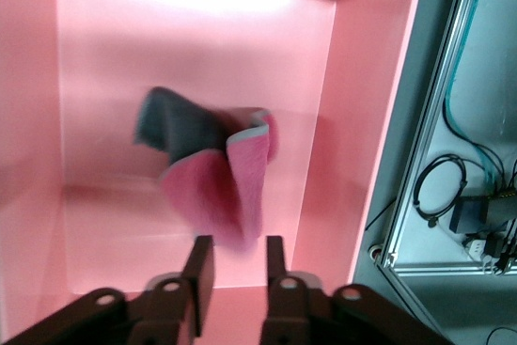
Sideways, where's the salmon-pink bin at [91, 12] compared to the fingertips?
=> Approximately 11.9 centimeters to the left.
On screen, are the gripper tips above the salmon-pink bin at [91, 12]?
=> No.
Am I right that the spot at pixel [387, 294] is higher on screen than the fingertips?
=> No.
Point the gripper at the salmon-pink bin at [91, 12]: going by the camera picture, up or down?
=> Up, as the camera sees it.
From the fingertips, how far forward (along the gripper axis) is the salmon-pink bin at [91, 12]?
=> Something like 12.6 centimeters.
